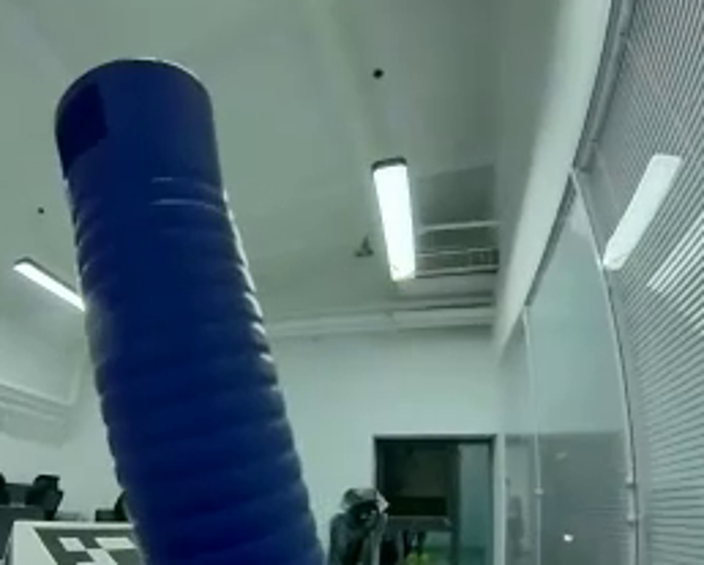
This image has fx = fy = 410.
1. Can you tell me whether pixel (317, 249) or the blue grip @ (200, 468) is closer to the camera?
blue grip @ (200, 468)
2. Could you tell me how far apart the blue grip @ (200, 468) and pixel (609, 364) really are, in m? Round it. Digits only.
1.6
3. How much depth separates pixel (476, 151) from pixel (358, 421), in m? Round it. Digits only.
0.6
4. is pixel (347, 331) closer than 5 meters to the camera
yes
